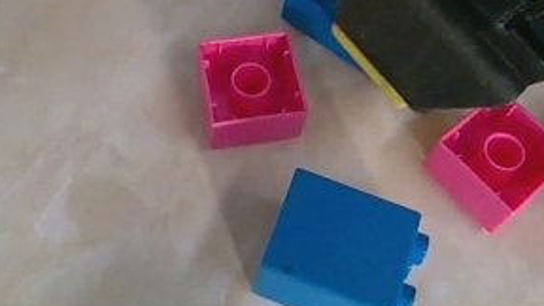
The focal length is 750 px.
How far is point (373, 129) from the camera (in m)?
0.260
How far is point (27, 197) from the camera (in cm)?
24.4
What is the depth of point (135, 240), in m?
0.238
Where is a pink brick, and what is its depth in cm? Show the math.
Location: (250, 74)
Endpoints: (246, 38), (261, 142)
Apparent span = sqrt((261 - 246)^2 + (142 - 38)^2) = 105 px
Physical span ≈ 3.5 cm
Depth = focal length * physical span / apparent span = 750 * 3.5 / 105 = 25.0 cm
